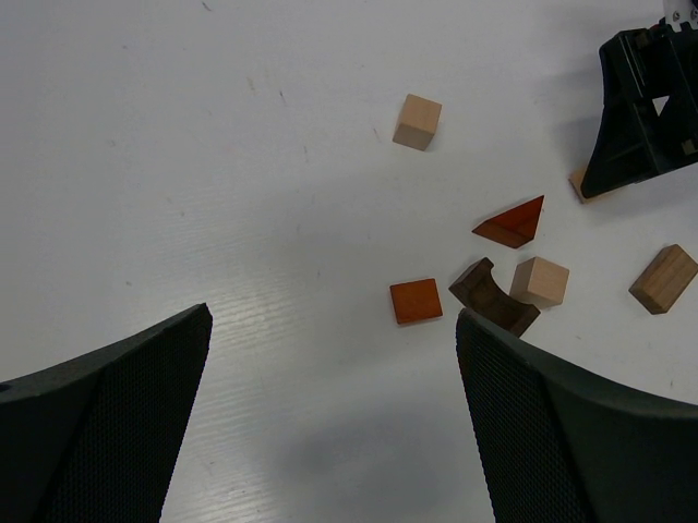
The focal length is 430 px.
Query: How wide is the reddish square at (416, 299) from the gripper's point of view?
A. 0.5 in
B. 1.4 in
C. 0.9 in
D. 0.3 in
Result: B.
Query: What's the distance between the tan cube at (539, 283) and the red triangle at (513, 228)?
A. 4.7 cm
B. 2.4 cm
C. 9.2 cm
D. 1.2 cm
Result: A.
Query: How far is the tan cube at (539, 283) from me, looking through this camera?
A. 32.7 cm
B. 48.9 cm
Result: A.
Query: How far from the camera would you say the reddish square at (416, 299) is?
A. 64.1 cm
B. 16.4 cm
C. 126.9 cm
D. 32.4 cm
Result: D.
